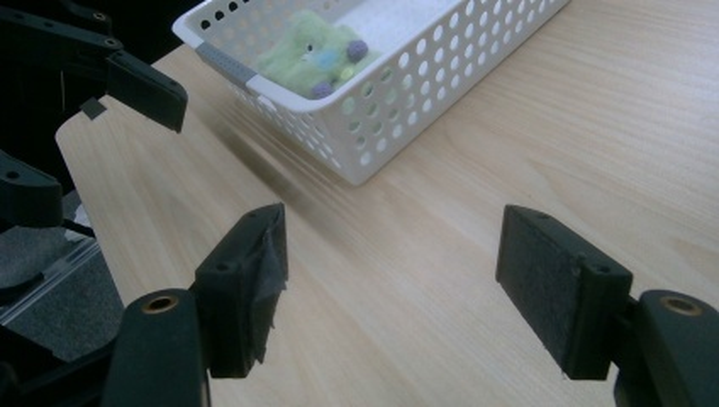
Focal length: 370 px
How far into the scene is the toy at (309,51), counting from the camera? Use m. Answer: Approximately 0.294 meters.
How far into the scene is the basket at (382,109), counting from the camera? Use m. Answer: Approximately 0.226 meters.
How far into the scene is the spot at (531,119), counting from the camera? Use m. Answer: Approximately 0.256 meters.
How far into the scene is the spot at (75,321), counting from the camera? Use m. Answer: Approximately 1.093 meters.
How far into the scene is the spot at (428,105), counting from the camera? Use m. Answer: Approximately 0.259 meters.
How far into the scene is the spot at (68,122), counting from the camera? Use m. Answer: Approximately 0.430 meters.
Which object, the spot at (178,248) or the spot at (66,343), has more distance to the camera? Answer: The spot at (66,343).
